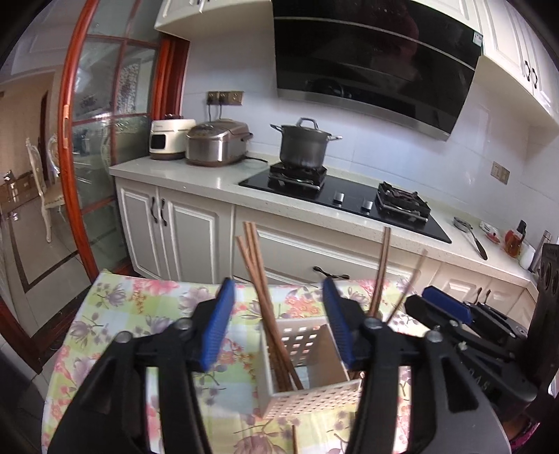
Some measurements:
nearer the camera? the pot at (304, 145) or the white perforated utensil holder at (307, 395)
Looks like the white perforated utensil holder.

How far into the scene is pixel (332, 208), counting from the camera?
66.4 cm or so.

Pixel (111, 246): more than 250 cm from the lens or not?
No.

how far is it the rice cooker at (217, 145) to the pot at (304, 145)
Around 39.2 cm.

